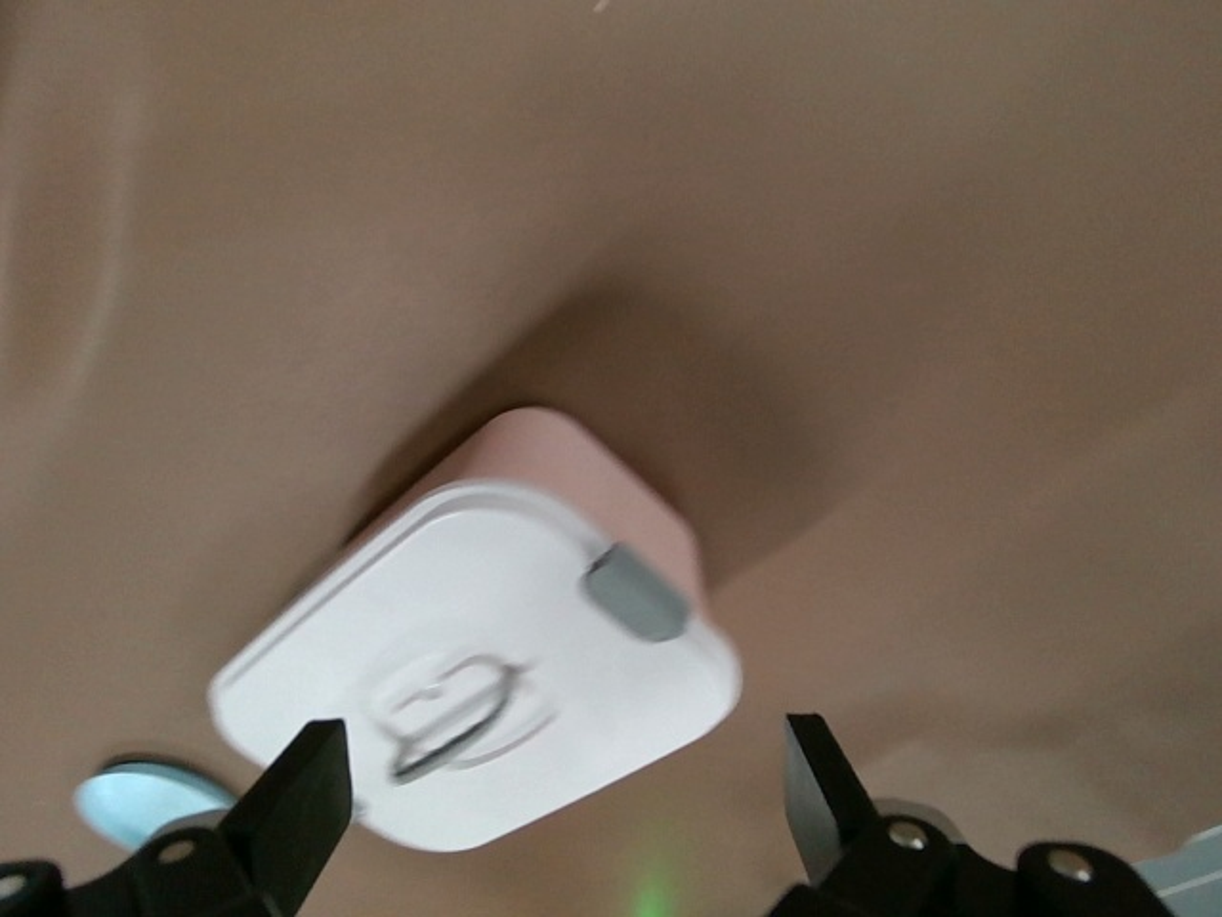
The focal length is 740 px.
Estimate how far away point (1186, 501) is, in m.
0.53
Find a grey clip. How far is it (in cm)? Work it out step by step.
Position in the image: (636, 593)
Edge pixels: (616, 622), (660, 574)
Size in pixels = √((660 − 616)² + (622 − 574)²) = 65 px
Real size ≈ 3.6 cm
Distance = focal length × real size / size in pixels = 740 × 3.6 / 65 = 41.0 cm
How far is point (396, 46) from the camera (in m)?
0.40
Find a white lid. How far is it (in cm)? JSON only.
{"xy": [478, 688], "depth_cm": 46.0}
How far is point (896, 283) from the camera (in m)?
0.46
